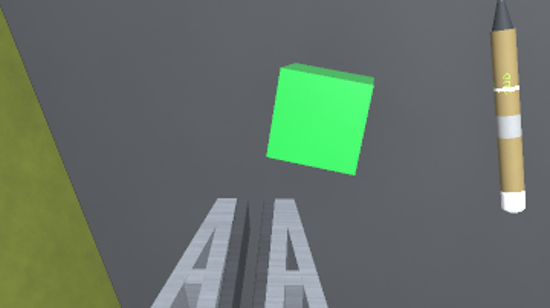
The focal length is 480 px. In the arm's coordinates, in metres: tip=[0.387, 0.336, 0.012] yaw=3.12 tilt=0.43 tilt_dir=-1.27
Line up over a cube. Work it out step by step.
Cube: at (320, 118)
Spot straight below the gripper: (306, 141)
Error right in the picture ≈ 0.005 m
Error up in the picture ≈ 0.009 m
Picture right, in the arm's axes = (cos(yaw), sin(yaw)) = (cos(3.12), sin(3.12)) = (-1.000, 0.022)
Picture up, in the arm's axes = (-sin(yaw), cos(yaw)) = (-0.022, -1.000)
Move = error right × picture right + error up × picture up = 0.005 × (-1.000, 0.022) + 0.009 × (-0.022, -1.000) = (-0.005, -0.009) m
Target = tip + move = (0.387, 0.336) + (-0.005, -0.009) = (0.382, 0.327) m
Distance to move = √((-0.005)² + (-0.009)²) = 0.010 m
Lined up already (within 0.02 m)? 0.010 < 0.02, so yes
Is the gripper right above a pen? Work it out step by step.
Pen: at (507, 109)
Spot straight below the gripper: (306, 141)
Error right in the picture ≈ 0.079 m
Error up in the picture ≈ 0.012 m
Picture right, in the arm's axes = (cos(yaw), sin(yaw)) = (cos(3.12), sin(3.12)) = (-1.000, 0.022)
Picture up, in the arm's axes = (-sin(yaw), cos(yaw)) = (-0.022, -1.000)
Move = error right × picture right + error up × picture up = 0.079 × (-1.000, 0.022) + 0.012 × (-0.022, -1.000) = (-0.079, -0.010) m
Target = tip + move = (0.387, 0.336) + (-0.079, -0.010) = (0.308, 0.326) m
Distance to move = √((-0.079)² + (-0.010)²) = 0.080 m
Lined up (within 0.02 m)? 0.080 ≥ 0.02, so no
